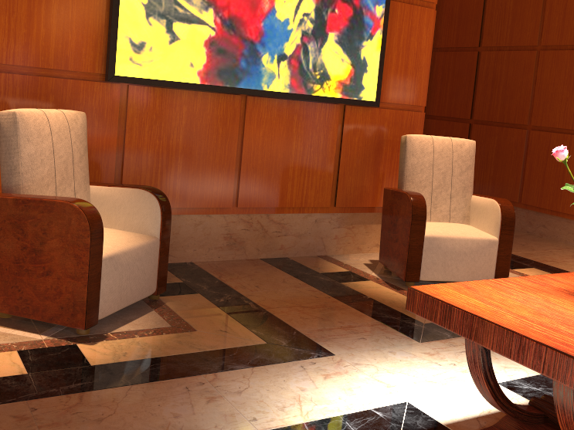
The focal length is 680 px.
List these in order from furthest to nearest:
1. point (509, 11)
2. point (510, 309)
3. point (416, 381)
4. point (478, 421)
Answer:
point (509, 11) > point (416, 381) > point (478, 421) > point (510, 309)

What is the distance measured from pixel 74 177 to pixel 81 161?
0.10 m

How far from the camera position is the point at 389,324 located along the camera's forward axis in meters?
3.64

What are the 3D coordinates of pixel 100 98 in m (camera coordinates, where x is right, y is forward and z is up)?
(-1.10, 4.03, 0.69)

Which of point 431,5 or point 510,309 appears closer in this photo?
point 510,309

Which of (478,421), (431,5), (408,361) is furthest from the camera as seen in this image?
(431,5)

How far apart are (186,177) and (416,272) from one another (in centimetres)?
159

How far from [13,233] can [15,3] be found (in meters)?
1.39

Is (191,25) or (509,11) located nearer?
(191,25)

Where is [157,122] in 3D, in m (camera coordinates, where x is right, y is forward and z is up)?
(-0.80, 4.24, 0.57)

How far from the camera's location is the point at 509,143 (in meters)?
7.02

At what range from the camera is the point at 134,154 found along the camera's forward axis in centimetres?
421

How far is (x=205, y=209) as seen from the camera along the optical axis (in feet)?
14.9

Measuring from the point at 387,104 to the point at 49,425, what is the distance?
11.6ft

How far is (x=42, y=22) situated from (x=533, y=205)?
4955 millimetres

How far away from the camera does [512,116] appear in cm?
698

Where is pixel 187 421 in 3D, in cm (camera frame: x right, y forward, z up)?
(-34, 242, -71)

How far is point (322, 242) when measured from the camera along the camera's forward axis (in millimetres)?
5083

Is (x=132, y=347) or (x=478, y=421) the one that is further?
(x=132, y=347)

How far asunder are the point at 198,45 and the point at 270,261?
1548mm

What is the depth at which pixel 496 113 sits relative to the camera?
23.5 feet

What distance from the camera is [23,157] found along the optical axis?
126 inches

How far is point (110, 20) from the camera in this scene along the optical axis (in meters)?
3.93
